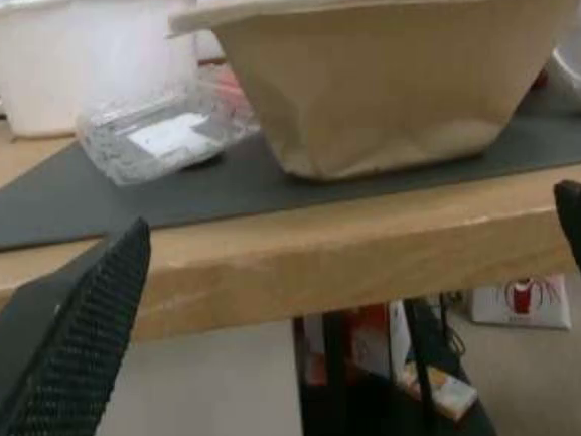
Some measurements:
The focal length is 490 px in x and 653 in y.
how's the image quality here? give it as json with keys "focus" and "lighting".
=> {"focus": "somewhat blurry", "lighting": "bright up top, darker under the table"}
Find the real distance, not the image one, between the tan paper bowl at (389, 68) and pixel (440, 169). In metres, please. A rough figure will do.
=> 0.05 metres
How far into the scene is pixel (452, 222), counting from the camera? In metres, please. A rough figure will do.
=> 0.17 metres
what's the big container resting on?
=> a dark grey mat on a wooden tabletop
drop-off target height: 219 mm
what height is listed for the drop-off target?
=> the drop-off target height is listed as 219 mm.
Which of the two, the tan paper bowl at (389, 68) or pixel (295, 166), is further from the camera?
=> pixel (295, 166)
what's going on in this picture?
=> a tan container and a clear plastic package sit on a dark mat on a wooden surface, with black gripper parts at the edges and some boxes on the floor below.
